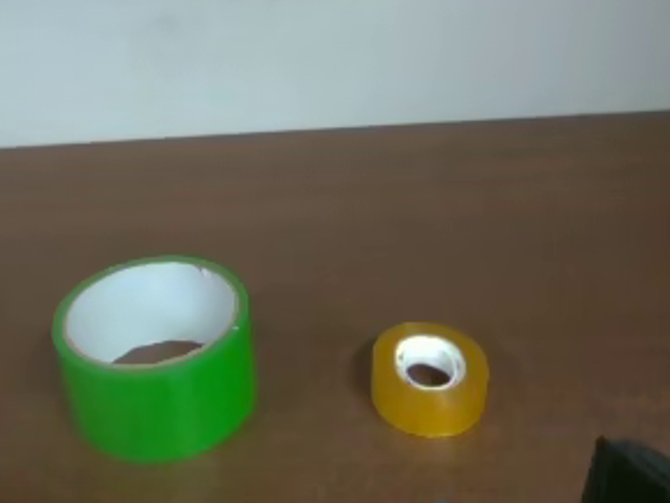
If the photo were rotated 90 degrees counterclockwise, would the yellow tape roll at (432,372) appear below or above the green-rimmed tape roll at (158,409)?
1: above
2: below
1
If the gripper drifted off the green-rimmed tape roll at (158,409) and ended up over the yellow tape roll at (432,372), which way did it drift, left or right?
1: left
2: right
2
